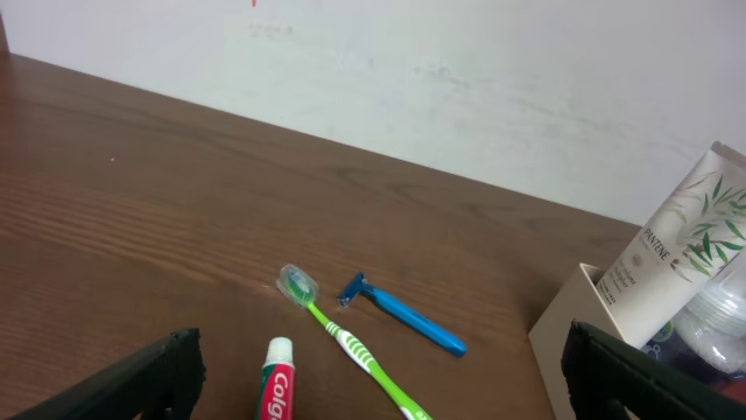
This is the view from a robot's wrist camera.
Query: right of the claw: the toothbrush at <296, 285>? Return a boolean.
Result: false
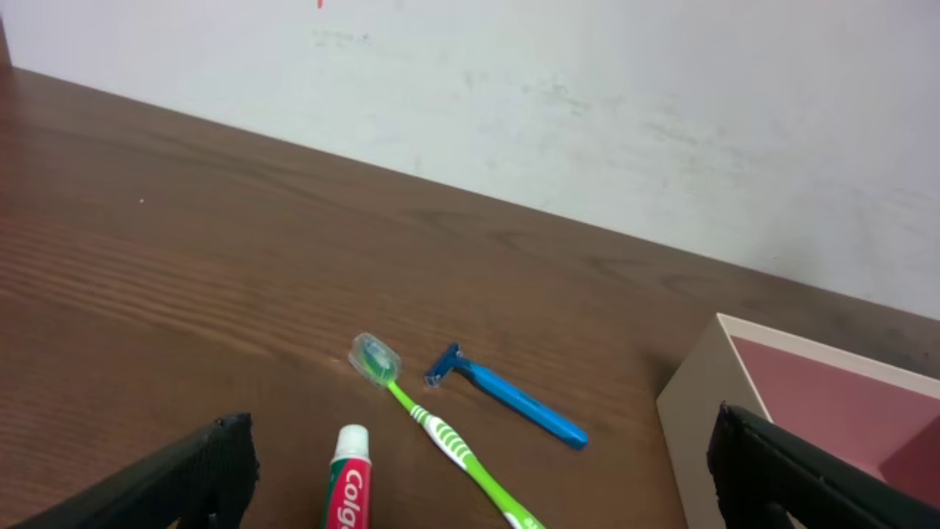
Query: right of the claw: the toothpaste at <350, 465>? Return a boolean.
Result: false
